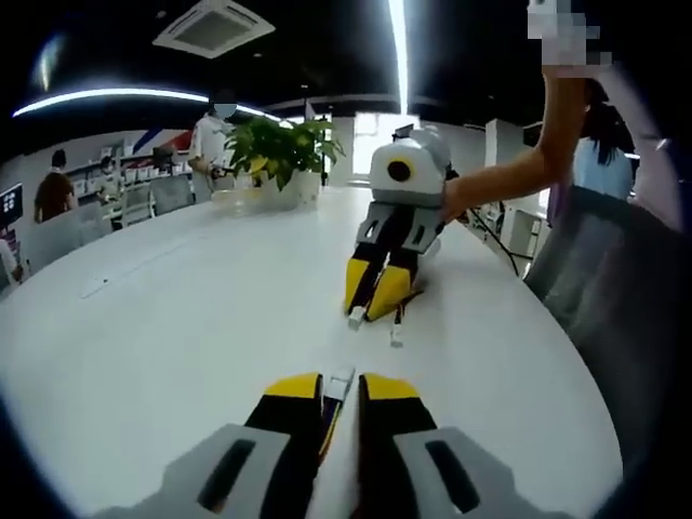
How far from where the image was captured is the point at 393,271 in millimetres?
184

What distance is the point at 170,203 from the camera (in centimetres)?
195.7

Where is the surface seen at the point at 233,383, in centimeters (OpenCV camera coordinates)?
(-6.7, 6.9, 11.3)

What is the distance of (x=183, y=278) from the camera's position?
0.763 feet

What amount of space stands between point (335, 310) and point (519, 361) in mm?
160

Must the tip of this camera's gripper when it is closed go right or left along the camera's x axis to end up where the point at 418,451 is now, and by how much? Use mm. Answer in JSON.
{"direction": "right", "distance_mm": 23}

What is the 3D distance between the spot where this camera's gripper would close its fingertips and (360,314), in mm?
56

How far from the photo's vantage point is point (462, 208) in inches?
10.54

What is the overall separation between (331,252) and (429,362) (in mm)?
223

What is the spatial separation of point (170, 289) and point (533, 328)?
0.39 metres

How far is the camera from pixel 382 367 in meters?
0.13

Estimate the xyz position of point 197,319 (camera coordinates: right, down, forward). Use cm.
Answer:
(-12.7, 4.4, 16.5)

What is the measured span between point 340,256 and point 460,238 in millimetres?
294

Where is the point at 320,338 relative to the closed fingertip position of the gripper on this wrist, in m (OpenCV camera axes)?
(-0.014, 0.000, 0.035)

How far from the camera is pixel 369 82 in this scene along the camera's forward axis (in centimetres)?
333.3

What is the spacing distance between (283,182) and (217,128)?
1109 millimetres

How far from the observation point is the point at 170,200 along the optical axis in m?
1.95

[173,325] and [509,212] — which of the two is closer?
[173,325]

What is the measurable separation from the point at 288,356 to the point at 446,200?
0.805 ft

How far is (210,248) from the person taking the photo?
33.6cm

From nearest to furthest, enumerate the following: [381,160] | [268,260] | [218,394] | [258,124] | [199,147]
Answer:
1. [218,394]
2. [381,160]
3. [268,260]
4. [258,124]
5. [199,147]

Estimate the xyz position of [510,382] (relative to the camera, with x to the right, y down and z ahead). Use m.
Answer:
(0.112, 0.076, 0.109)

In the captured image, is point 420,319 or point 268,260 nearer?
point 420,319

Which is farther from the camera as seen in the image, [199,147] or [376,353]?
[199,147]

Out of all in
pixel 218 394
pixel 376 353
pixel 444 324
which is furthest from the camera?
pixel 444 324

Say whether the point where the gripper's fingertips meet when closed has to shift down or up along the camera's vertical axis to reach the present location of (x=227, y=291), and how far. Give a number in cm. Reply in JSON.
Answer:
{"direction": "up", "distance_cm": 2.7}

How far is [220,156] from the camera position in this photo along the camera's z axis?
118.4cm
